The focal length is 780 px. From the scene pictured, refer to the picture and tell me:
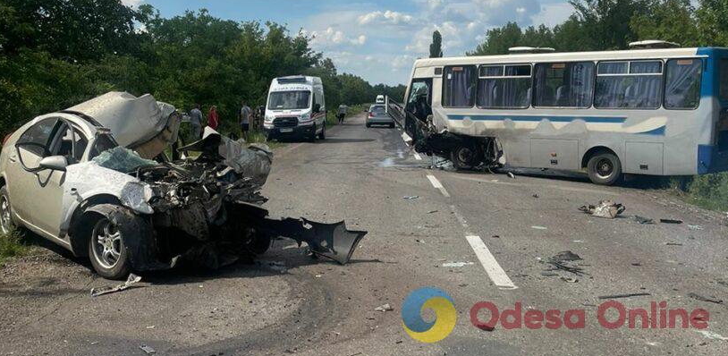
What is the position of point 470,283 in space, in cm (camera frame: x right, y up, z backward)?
(103, -102, -759)

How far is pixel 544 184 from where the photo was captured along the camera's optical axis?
1781cm

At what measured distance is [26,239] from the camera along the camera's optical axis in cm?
940

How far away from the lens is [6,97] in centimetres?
1898

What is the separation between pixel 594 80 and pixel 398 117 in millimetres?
7267

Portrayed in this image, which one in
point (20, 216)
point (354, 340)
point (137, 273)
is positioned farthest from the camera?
point (20, 216)

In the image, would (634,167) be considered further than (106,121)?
Yes

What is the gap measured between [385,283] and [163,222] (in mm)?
2189

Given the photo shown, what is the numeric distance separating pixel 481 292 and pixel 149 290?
3.04m

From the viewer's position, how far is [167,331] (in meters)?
5.91

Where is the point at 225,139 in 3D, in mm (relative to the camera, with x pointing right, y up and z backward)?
(-1422, 401, -8066)

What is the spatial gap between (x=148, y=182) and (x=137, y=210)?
441mm

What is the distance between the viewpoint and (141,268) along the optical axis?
7.26 meters

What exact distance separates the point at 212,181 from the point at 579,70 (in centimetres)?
1311

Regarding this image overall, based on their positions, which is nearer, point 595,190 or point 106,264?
point 106,264

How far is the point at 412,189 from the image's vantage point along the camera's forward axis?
1606cm

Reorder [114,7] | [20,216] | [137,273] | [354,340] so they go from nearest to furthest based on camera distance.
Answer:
[354,340], [137,273], [20,216], [114,7]

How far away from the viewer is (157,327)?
600 cm

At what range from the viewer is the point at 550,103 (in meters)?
19.1

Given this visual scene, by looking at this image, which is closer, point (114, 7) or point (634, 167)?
point (634, 167)

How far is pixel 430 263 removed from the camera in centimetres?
855

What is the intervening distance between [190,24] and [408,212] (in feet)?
225

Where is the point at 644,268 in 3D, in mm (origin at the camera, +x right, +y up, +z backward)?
(3017, -977, -8430)
